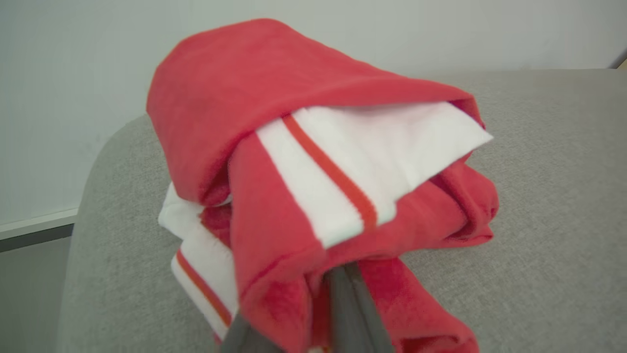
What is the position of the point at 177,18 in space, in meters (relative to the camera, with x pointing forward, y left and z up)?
(0.264, 0.153, 0.202)

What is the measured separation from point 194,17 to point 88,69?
14.2 centimetres

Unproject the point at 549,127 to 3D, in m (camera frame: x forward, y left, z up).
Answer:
(0.181, -0.190, 0.055)

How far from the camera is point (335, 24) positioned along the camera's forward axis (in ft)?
1.055

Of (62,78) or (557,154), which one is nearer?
(557,154)

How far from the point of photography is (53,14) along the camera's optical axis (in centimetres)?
22.2

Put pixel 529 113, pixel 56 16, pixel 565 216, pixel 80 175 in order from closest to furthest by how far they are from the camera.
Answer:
pixel 565 216
pixel 529 113
pixel 56 16
pixel 80 175

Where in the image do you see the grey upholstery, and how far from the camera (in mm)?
[539,196], 137 mm

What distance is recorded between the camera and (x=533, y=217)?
129 mm

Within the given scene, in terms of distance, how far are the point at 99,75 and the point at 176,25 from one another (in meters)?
0.116

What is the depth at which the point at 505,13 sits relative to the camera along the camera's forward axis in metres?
0.374

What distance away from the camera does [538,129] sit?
6.99 inches

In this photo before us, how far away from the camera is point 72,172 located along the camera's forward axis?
370 millimetres

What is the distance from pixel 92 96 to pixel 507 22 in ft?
2.141

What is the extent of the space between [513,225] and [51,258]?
691 millimetres

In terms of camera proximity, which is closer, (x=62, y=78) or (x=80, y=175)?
(x=62, y=78)

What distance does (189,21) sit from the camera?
10.61 inches

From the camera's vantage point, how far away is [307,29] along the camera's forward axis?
315 millimetres
